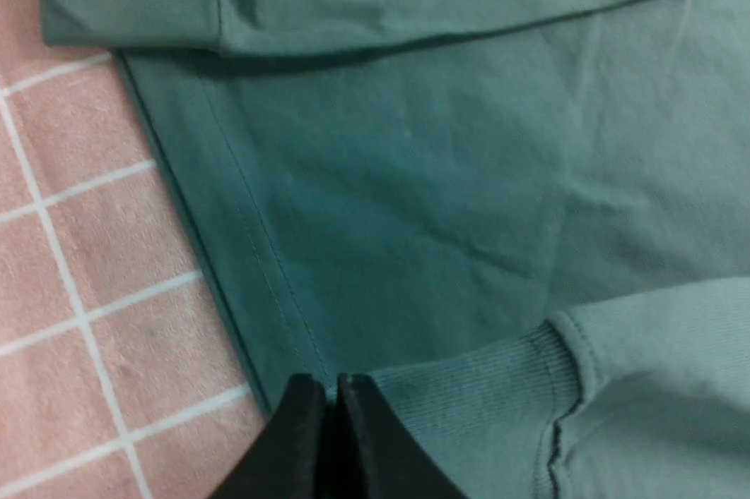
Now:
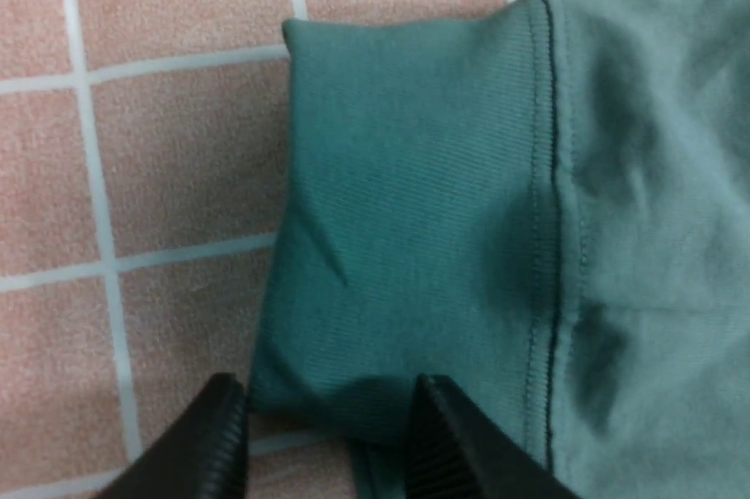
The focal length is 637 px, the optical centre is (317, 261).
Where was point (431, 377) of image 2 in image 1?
on the gripper
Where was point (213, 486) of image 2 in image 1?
on the gripper
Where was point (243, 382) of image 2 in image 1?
on the gripper
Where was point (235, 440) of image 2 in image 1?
on the gripper
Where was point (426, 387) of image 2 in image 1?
on the gripper
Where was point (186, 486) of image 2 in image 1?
on the gripper
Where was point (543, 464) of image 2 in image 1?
on the gripper
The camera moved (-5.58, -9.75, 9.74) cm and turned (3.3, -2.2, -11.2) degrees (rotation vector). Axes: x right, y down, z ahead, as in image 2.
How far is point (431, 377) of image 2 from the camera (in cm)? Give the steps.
In image 1: it moves with the camera, so can't triangulate
Depth ~ 11.2 cm
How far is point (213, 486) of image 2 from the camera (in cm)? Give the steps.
In image 1: it moves with the camera, so can't triangulate
Depth ~ 8.8 cm
